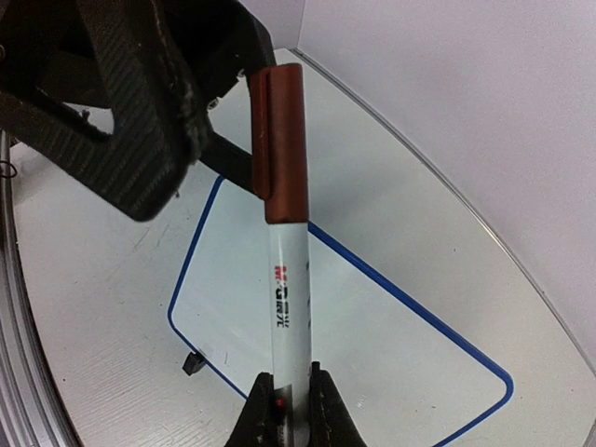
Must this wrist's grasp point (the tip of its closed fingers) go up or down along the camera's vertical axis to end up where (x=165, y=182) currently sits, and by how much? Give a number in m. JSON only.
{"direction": "up", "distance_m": 0.058}

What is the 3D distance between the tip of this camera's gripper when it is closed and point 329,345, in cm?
16.3

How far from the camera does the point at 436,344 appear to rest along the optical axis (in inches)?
8.03

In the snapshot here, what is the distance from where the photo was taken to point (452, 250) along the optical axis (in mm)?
484

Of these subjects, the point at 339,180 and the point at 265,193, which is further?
the point at 339,180

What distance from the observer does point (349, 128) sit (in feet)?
1.980

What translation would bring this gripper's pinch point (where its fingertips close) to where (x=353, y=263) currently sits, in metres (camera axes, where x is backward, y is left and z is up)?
(-0.128, -0.041, 0.024)

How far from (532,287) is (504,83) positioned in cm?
36.0

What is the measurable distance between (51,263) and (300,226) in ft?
1.509

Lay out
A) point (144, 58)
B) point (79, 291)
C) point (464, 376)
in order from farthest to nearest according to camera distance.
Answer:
1. point (79, 291)
2. point (464, 376)
3. point (144, 58)

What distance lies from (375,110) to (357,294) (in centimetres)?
55.7

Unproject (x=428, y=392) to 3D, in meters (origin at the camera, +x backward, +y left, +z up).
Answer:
(-0.213, -0.108, -0.132)

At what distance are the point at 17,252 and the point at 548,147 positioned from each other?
843mm

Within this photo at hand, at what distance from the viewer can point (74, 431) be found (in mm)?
265

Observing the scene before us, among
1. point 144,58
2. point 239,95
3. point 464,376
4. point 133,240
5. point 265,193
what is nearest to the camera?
point 144,58

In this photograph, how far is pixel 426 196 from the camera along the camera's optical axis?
53.6 centimetres

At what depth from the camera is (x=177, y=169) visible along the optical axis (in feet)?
0.156

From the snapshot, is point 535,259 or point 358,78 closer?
point 535,259

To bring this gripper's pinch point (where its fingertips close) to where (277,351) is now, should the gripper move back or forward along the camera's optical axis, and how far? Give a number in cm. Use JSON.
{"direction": "back", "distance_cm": 1.7}

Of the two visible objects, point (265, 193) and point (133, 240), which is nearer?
point (265, 193)

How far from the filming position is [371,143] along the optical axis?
0.589 metres

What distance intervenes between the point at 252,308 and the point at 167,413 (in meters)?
0.181

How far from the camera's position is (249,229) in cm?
25.7

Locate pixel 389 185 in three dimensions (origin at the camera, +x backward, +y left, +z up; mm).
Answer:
(-537, -171, 66)

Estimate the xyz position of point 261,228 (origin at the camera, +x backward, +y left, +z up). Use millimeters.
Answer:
(-251, 24, -4)

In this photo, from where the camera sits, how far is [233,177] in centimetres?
12.2

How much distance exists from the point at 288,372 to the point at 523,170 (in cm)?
55.4
